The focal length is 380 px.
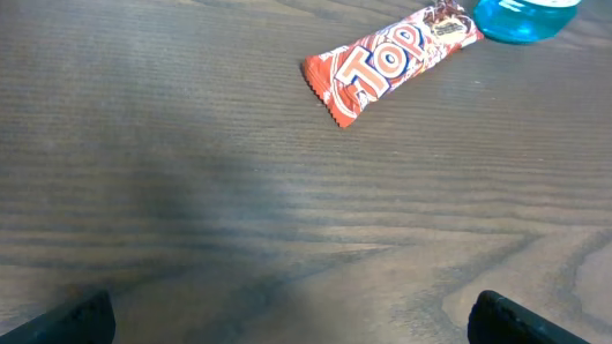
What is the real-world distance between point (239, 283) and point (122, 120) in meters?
0.109

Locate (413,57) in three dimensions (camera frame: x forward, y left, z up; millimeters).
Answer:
(268, -75, 81)

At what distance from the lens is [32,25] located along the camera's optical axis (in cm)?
21.2

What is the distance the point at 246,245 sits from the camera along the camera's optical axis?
19.1 cm

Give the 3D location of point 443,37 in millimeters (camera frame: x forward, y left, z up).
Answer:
(288, -104, 101)

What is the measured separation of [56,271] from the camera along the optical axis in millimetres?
159

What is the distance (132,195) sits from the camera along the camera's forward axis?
184 mm

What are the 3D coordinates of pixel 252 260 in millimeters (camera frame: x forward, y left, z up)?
(188, 27, -45)

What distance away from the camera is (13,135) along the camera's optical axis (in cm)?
17.9

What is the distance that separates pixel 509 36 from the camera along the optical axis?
1.092 ft

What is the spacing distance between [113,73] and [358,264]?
17.7 cm

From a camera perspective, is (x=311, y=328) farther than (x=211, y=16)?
No

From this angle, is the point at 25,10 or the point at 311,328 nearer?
the point at 311,328

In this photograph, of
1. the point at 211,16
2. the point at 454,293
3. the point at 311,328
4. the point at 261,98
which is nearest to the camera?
the point at 311,328

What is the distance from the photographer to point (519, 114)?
306 millimetres

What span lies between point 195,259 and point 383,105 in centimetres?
16.4

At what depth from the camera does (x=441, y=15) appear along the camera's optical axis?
297mm

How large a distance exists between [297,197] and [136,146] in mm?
92

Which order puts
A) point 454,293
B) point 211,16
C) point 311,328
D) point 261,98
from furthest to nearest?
point 211,16 → point 261,98 → point 454,293 → point 311,328

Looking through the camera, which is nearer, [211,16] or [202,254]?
[202,254]

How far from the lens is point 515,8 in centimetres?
31.5

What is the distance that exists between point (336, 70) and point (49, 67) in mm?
170

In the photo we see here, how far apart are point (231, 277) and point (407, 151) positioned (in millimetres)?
142
